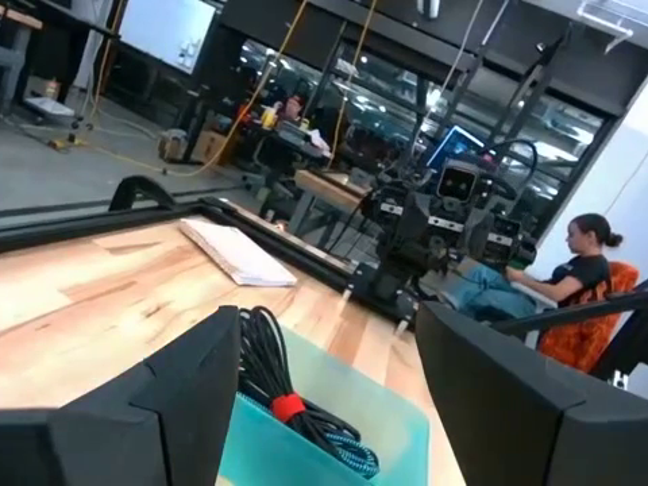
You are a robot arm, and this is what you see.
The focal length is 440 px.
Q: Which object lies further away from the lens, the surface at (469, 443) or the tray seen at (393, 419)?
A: Looks like the tray seen at (393, 419).
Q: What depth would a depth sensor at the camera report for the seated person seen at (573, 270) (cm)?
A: 244.7cm or so.
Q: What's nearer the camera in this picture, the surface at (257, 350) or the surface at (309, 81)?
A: It looks like the surface at (257, 350) is nearer.
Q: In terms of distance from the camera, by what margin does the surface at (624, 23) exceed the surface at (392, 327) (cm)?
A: The surface at (624, 23) sits 340.4cm further back.
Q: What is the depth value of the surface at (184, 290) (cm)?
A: Roughly 50.8cm from the viewpoint.
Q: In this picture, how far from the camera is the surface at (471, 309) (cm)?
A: About 266.8cm.
